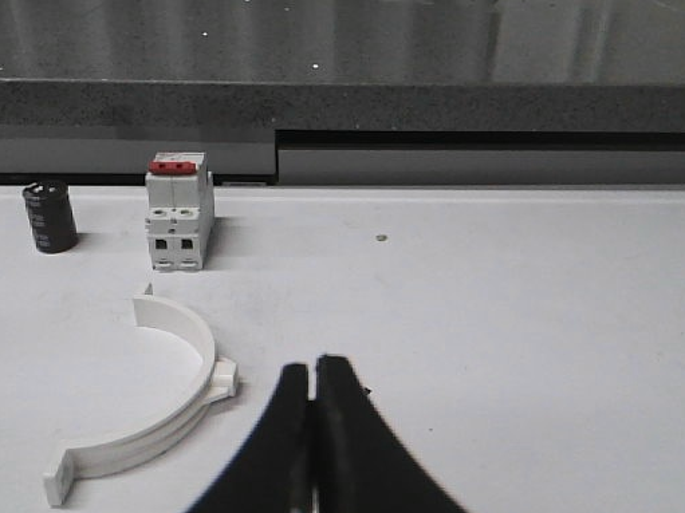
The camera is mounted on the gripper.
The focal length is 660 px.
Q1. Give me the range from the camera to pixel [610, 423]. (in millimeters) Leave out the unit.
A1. 352

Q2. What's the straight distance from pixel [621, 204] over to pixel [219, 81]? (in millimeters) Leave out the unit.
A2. 348

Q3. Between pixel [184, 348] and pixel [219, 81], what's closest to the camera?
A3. pixel [184, 348]

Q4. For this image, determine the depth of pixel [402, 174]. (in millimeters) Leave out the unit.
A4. 584

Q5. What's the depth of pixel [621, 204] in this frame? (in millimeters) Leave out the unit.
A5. 566

